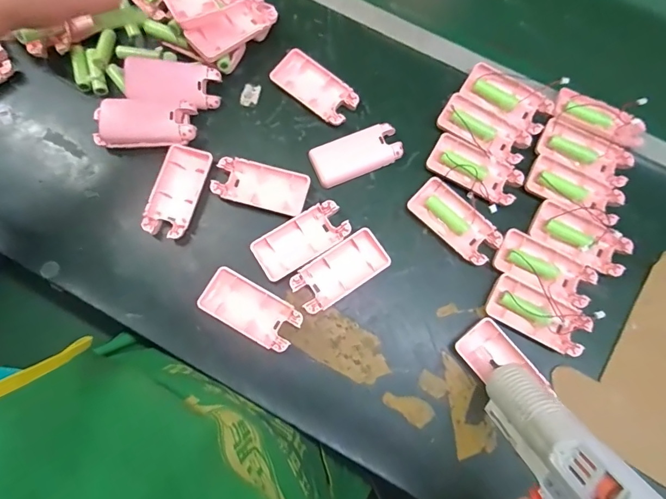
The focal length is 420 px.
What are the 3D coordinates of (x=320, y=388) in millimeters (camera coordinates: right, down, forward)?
(-11, 130, 390)

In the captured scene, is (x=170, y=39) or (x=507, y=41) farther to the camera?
(x=507, y=41)

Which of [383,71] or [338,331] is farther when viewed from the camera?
[383,71]

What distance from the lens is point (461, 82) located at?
0.464 meters

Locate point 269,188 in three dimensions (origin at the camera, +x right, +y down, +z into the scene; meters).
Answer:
(-0.066, -0.063, 0.431)

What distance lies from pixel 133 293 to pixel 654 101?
63.7 cm

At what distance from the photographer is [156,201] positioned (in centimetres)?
42.2

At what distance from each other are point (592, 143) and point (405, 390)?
1.060 feet

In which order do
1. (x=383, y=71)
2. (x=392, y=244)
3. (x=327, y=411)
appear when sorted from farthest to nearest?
(x=383, y=71) → (x=392, y=244) → (x=327, y=411)

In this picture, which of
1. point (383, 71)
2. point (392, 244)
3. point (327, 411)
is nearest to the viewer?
point (327, 411)

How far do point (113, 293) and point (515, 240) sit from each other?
40.3 cm

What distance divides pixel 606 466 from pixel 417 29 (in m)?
0.448

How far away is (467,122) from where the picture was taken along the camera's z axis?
0.445m

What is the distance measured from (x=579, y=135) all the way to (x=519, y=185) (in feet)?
0.290

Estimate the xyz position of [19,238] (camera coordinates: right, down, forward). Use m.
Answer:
(-0.315, -0.011, 0.420)

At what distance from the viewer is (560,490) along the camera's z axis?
0.274m

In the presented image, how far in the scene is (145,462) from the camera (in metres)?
0.233

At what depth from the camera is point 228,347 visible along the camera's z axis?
391 mm

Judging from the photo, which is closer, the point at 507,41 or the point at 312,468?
the point at 312,468

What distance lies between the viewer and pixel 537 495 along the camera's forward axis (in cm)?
29.3

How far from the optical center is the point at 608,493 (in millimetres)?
255

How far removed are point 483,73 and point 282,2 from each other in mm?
246

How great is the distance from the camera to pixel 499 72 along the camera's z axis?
44.9cm
